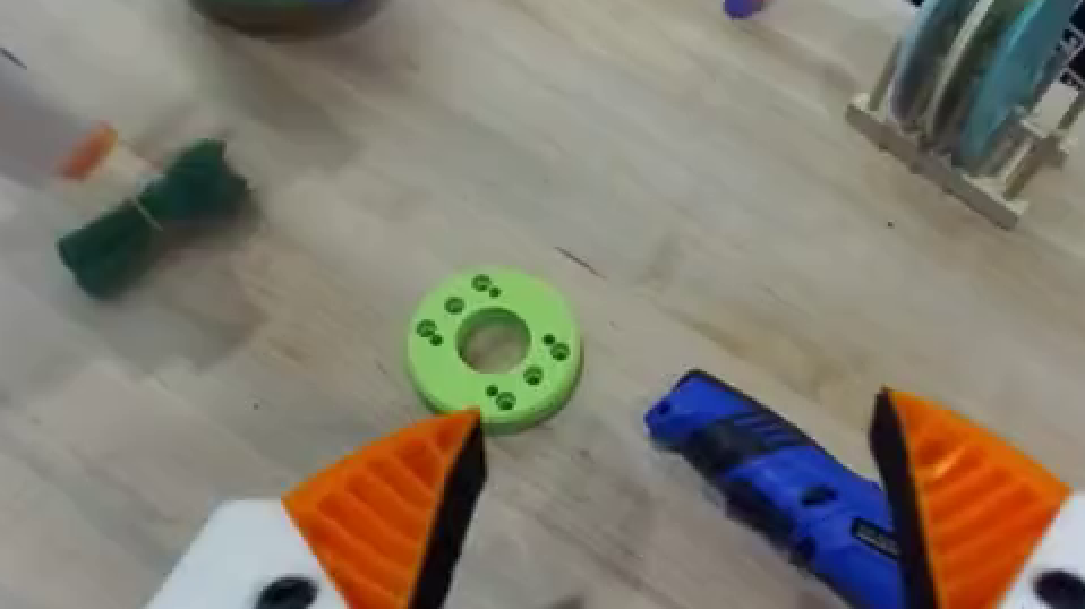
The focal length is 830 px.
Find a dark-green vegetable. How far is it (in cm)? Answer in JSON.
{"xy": [152, 213], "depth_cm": 43.4}
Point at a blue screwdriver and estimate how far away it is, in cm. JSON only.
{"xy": [769, 474], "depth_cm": 36.7}
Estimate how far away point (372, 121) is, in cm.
50.1
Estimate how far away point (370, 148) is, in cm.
49.2
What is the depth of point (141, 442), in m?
0.41
